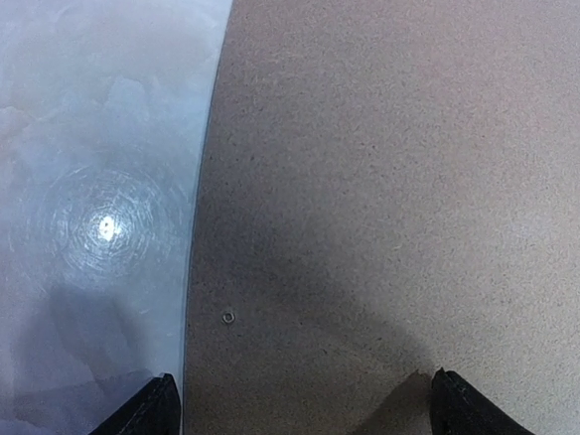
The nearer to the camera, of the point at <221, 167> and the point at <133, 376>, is the point at <133, 376>.
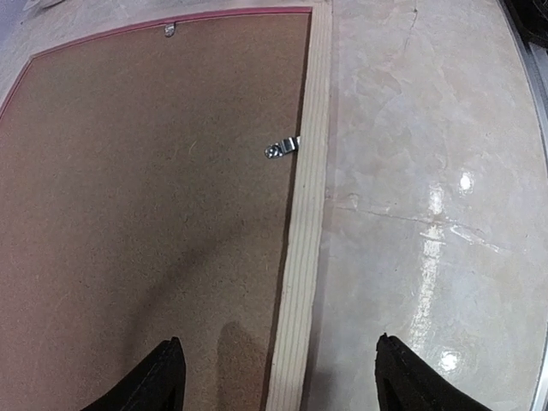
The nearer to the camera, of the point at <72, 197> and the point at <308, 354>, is the point at <308, 354>.
